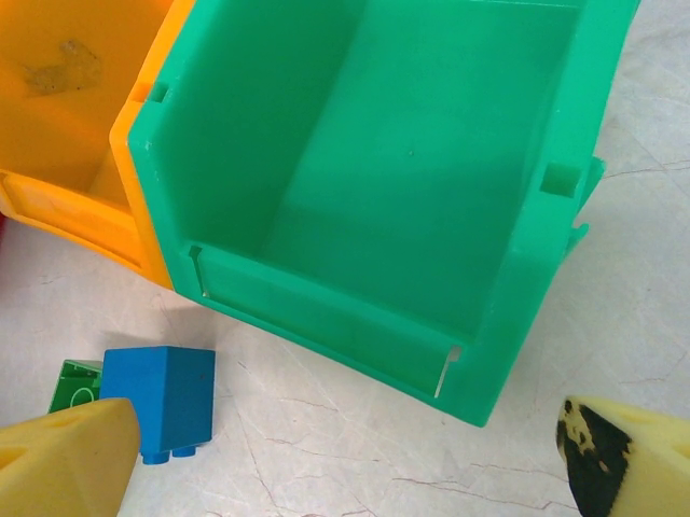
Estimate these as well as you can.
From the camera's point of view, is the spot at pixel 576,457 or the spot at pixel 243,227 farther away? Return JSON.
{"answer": "spot at pixel 243,227"}

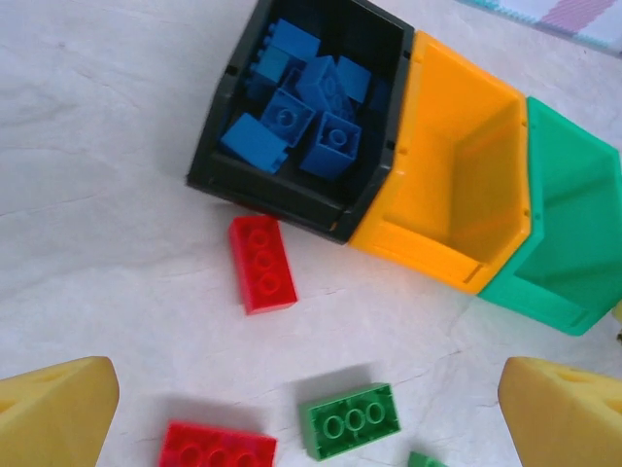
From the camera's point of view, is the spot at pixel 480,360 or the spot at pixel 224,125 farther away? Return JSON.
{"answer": "spot at pixel 480,360"}

